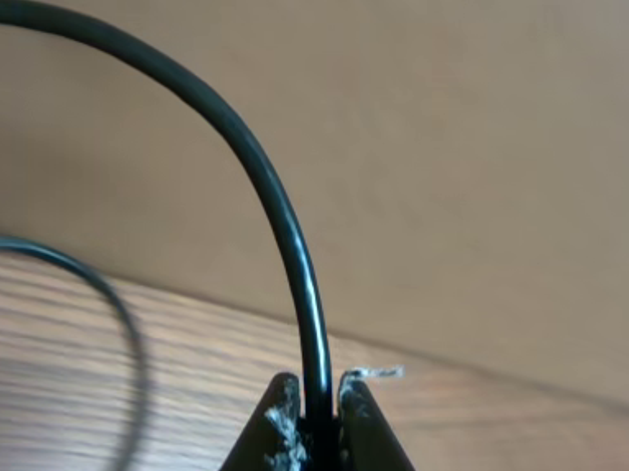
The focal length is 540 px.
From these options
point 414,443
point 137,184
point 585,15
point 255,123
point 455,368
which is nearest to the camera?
point 585,15

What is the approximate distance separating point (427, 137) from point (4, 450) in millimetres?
196

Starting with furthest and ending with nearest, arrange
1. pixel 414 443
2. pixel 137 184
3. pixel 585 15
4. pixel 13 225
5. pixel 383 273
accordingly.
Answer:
pixel 414 443
pixel 383 273
pixel 13 225
pixel 137 184
pixel 585 15

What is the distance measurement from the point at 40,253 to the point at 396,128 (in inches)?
6.72

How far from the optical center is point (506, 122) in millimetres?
183

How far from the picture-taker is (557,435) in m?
0.390

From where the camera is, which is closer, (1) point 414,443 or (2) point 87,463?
(2) point 87,463

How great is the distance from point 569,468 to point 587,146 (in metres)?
0.287

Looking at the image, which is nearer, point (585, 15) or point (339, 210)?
point (585, 15)

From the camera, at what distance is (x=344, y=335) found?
0.321 metres

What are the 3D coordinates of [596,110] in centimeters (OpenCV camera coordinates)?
(9.7, -4.3, 17.9)

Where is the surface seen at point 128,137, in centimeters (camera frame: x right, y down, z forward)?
(-6.6, -3.5, 18.9)

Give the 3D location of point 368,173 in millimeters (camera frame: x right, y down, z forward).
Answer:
(21, -24, 206)

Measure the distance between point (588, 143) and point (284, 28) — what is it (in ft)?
0.391

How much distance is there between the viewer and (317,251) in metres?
0.251

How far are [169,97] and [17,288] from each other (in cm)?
12.1

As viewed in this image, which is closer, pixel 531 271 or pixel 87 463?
pixel 87 463

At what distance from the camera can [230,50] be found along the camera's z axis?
0.159m

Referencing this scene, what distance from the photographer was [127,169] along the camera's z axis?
20.3 centimetres

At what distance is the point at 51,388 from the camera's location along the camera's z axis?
0.223m

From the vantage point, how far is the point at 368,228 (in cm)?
23.6

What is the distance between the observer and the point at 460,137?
0.189 m

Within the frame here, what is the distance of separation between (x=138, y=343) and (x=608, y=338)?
0.287 m
